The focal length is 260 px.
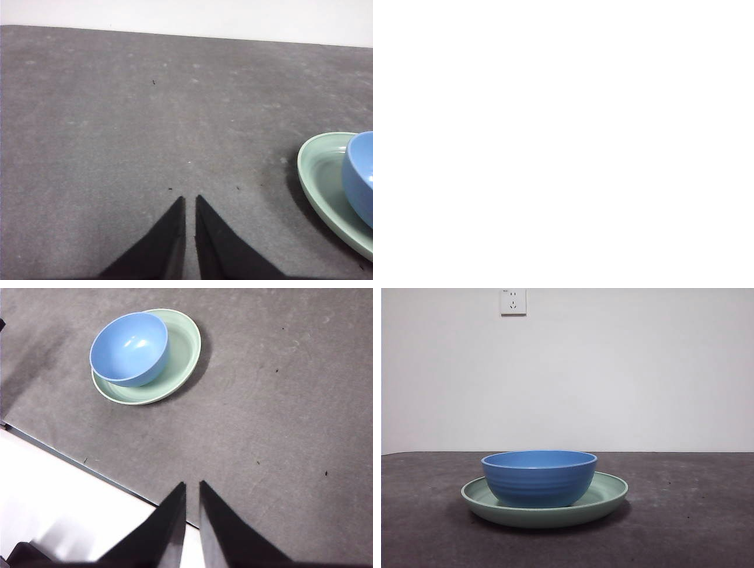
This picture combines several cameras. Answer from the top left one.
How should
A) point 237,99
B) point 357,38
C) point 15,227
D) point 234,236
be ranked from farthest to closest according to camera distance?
1. point 357,38
2. point 237,99
3. point 15,227
4. point 234,236

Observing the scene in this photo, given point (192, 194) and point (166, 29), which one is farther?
point (166, 29)

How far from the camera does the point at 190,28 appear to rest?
695 mm

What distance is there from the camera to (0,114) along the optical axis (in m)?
0.336

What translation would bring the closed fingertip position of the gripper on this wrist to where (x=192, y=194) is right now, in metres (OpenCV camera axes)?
(0.000, 0.025, 0.145)

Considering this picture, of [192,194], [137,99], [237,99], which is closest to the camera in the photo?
[192,194]

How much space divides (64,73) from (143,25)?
0.296 meters

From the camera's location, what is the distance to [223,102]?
436 mm

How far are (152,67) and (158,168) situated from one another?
11.15 inches

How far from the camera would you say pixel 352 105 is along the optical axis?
1.587 ft

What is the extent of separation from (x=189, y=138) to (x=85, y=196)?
14.6 cm

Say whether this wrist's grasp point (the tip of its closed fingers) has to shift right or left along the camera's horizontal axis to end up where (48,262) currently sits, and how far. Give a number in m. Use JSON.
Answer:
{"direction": "left", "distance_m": 0.108}

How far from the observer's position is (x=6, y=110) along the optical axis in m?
0.344

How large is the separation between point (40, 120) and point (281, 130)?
32.6cm

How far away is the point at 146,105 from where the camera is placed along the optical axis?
1.310 ft

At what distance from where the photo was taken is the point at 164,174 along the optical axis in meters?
0.287

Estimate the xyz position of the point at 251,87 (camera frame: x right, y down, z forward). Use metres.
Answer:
(0.113, -0.098, 0.493)

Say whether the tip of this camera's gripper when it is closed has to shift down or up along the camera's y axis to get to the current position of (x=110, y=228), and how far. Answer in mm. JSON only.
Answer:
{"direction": "down", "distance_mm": 46}

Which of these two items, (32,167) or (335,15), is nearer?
(32,167)

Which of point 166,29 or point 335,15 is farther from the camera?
point 335,15

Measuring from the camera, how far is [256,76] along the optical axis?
0.538 m

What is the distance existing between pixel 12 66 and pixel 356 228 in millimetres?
539

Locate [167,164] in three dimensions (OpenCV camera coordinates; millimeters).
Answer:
(-27, 27, 300)

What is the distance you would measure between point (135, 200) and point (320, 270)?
0.558 feet

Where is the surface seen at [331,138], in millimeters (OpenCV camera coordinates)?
(181, -2, 342)

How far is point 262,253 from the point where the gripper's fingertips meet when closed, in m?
0.136

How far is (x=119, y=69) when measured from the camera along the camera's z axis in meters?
0.489
